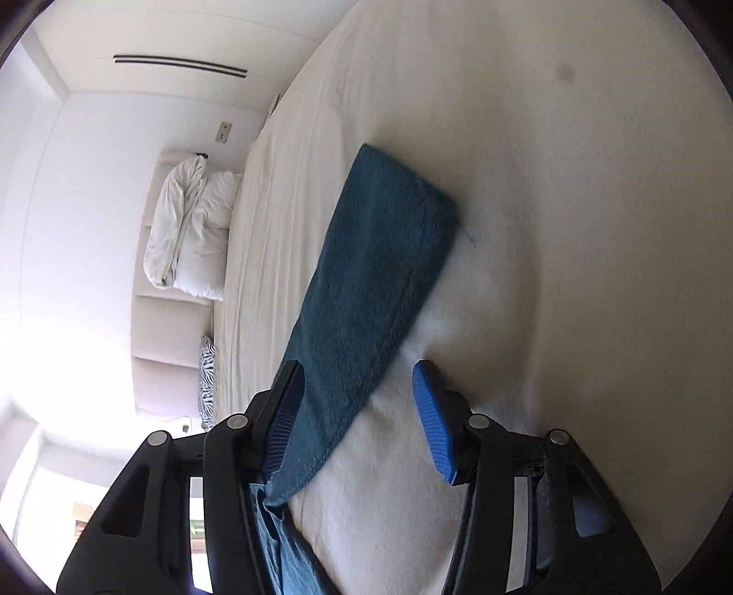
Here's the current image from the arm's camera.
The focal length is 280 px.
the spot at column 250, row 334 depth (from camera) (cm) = 49
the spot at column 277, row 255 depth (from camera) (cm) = 38
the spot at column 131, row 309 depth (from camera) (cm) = 155
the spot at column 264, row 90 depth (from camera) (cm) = 151
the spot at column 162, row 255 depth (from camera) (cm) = 105
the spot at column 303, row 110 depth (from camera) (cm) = 41
